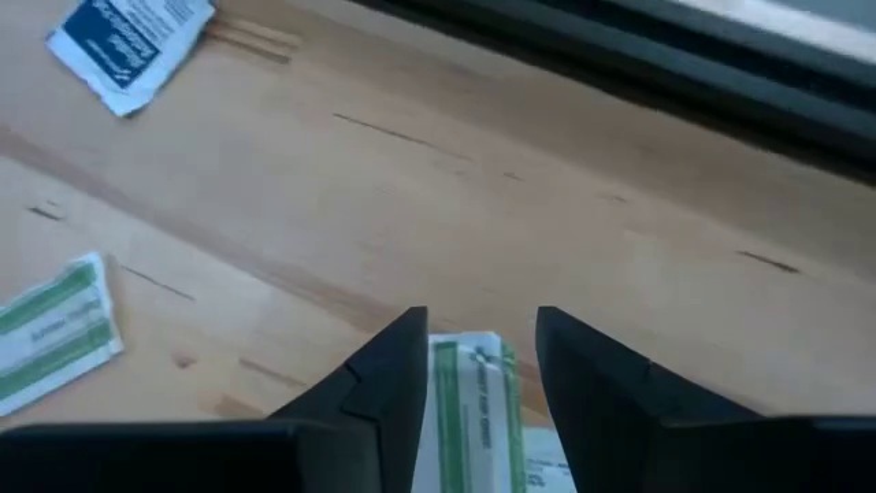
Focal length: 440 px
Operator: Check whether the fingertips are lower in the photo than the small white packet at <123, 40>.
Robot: Yes.
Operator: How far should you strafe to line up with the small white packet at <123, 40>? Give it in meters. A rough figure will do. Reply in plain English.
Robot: The left/right displacement of the small white packet at <123, 40> relative to the tool tip is 0.12 m left.
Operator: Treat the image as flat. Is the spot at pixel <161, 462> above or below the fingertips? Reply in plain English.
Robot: The spot at pixel <161, 462> appears below the fingertips in the image.
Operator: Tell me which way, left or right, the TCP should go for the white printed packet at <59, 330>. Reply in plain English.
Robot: In the photo, the white printed packet at <59, 330> is found to the left of the gripper.
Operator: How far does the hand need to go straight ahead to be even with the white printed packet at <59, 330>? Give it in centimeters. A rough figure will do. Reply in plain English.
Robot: The approach-axis offset between the TCP and the white printed packet at <59, 330> is 3 cm.
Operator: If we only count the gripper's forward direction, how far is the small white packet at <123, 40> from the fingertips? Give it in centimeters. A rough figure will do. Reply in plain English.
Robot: The forward offset of the small white packet at <123, 40> from the gripper's fingertips along the gripper's pointing direction is 7 cm.
